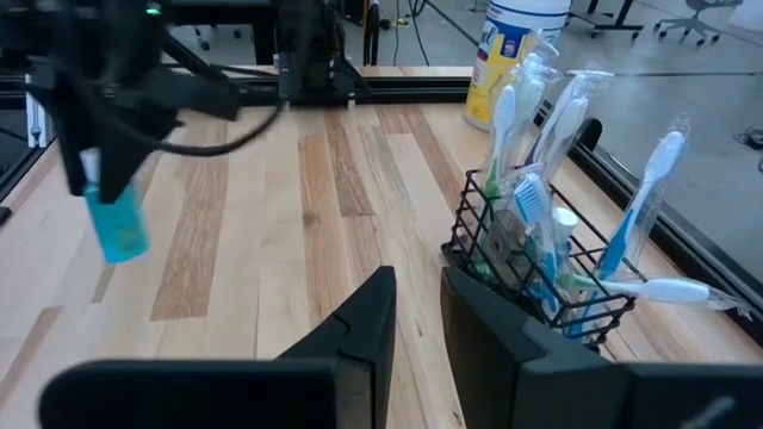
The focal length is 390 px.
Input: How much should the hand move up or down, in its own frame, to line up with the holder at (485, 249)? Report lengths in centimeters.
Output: It's 8.7 centimeters down.
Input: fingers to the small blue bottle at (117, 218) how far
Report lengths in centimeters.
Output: That's about 27.8 centimeters.
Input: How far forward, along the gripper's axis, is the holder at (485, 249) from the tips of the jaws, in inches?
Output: Roughly 8.0 inches.
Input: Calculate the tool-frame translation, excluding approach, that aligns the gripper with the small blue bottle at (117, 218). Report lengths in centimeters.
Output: Go 21.1 centimeters left and 4.8 centimeters down.
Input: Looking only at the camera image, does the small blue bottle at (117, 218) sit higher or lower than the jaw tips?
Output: In the camera image, the small blue bottle at (117, 218) appears higher than the jaw tips.
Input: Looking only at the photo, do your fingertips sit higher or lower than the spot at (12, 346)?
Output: In the photo, the fingertips appear higher than the spot at (12, 346).
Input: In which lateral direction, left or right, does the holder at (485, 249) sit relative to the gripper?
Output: Right, that's it.
